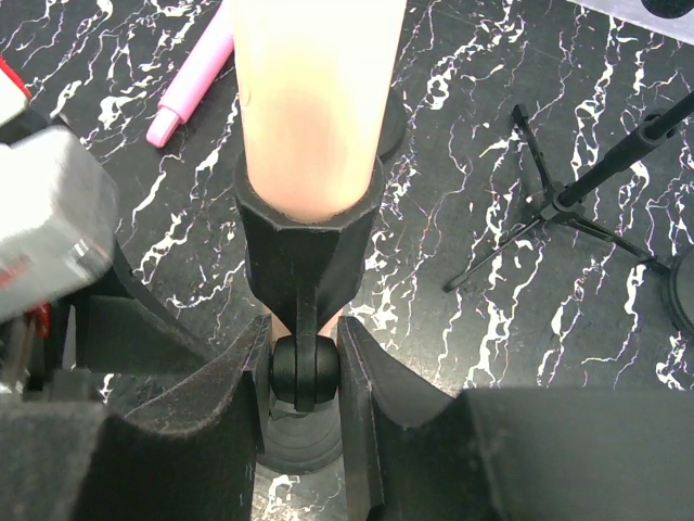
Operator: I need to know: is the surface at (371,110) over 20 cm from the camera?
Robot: nope
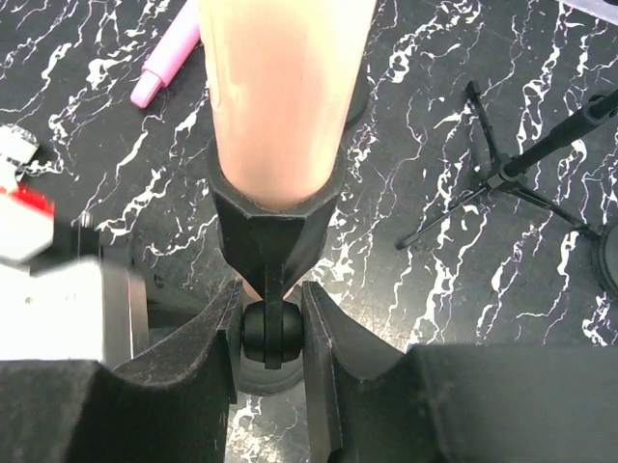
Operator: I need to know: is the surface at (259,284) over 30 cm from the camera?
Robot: nope
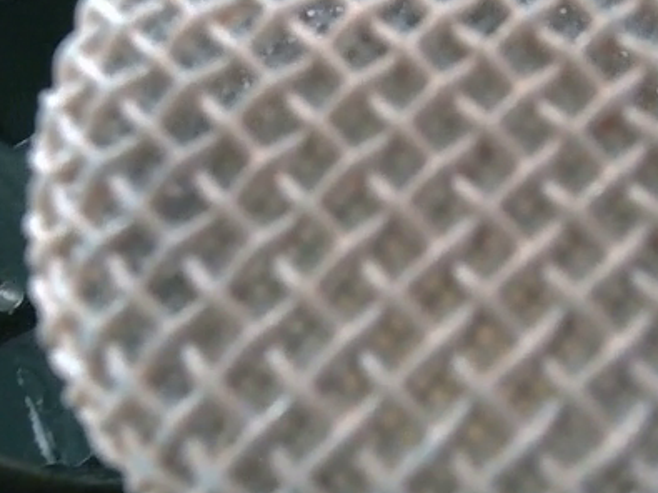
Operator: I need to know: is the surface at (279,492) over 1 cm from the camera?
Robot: yep
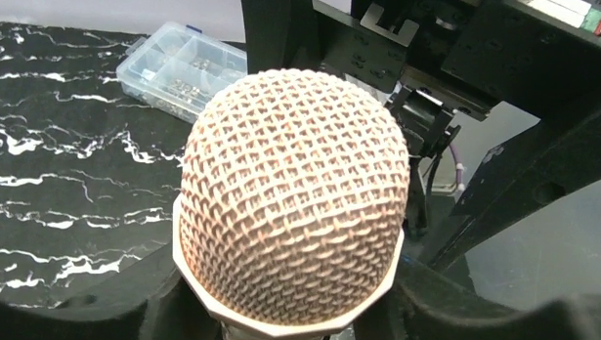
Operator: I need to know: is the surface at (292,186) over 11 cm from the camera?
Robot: nope
